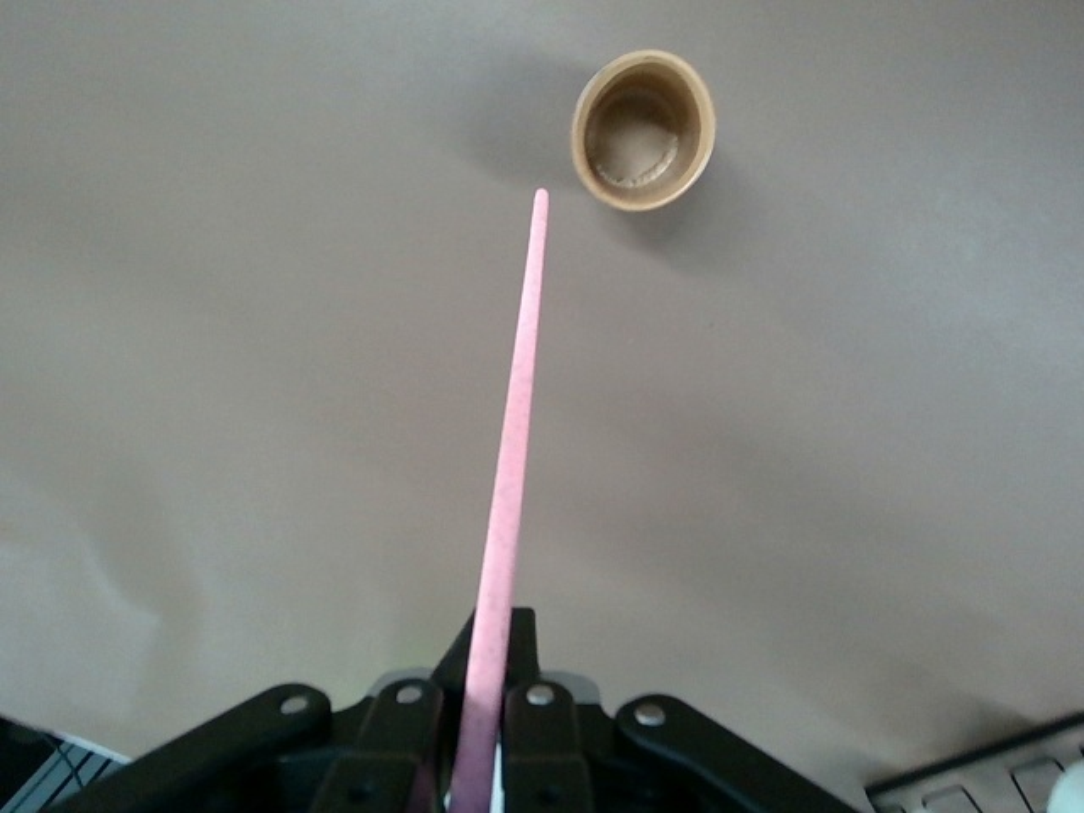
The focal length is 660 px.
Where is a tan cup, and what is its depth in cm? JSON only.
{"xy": [646, 114], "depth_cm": 46.8}
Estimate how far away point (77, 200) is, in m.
0.525
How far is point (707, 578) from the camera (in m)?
0.606
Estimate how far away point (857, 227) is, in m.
0.492
